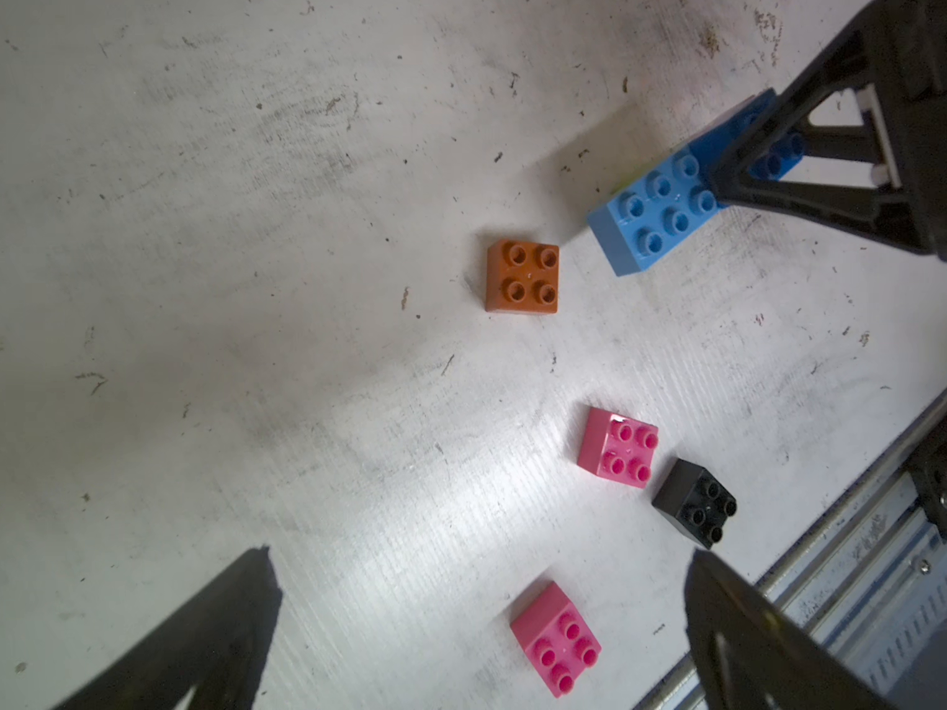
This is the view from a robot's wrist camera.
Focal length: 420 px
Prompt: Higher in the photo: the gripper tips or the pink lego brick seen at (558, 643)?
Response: the gripper tips

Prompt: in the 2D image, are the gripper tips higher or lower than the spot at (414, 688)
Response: higher

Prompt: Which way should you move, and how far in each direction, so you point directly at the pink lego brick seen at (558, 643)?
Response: 1.5 in right, then 5.0 in down

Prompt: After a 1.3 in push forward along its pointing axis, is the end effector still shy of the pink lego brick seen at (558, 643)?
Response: yes

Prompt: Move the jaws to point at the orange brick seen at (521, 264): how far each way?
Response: 0.8 in right, then 1.1 in up

